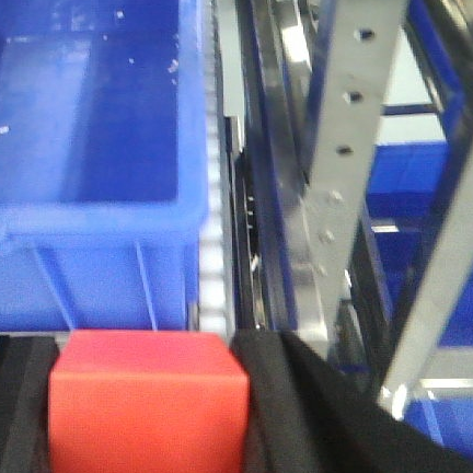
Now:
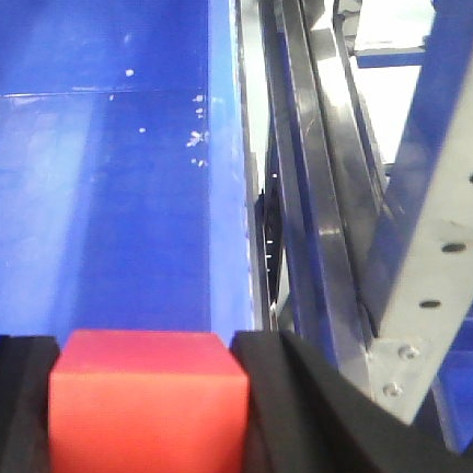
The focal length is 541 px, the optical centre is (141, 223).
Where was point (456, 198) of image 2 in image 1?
[350, 54]
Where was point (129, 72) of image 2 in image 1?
[120, 15]
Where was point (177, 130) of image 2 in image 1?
[160, 60]
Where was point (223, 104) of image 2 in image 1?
[189, 2]
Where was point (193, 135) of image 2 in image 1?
[173, 62]
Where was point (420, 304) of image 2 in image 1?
[338, 151]
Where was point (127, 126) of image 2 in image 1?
[119, 58]
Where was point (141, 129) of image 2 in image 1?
[131, 60]
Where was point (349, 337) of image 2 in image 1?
[291, 192]
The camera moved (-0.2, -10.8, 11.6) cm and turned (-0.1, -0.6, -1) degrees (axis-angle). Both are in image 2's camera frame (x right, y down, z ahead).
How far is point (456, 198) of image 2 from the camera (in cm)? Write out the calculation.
Same point in image 1: (350, 54)
Lens distortion: small
Corrected for the turn = (350, 54) rotated by (0.1, 0.6, 1) degrees = (360, 56)
Shift in y = 56 − 198 = -142 px
Pixels from centre = 56 − 223 = -167 px
Depth = (focal length × move down − pixels from centre × move ahead) / shift = (541 × (-10.8) − (-167) × 11.6) / (-142) = (-5842.8 − (-1937.2)) / (-142) = -3905.6 / (-142) = 27.5 cm
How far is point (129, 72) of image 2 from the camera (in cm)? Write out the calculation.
Same point in image 1: (120, 15)
Lens distortion: small
Corrected for the turn = (120, 15) rotated by (0.1, 0.6, 1) degrees = (129, 14)
Shift in y = 14 − 72 = -58 px
Pixels from centre = 14 − 223 = -209 px
Depth = (focal length × move down − pixels from centre × move ahead) / shift = (541 × (-10.8) − (-209) × 11.6) / (-58) = (-5842.8 − (-2424.4)) / (-58) = -3418.4 / (-58) = 58.9 cm
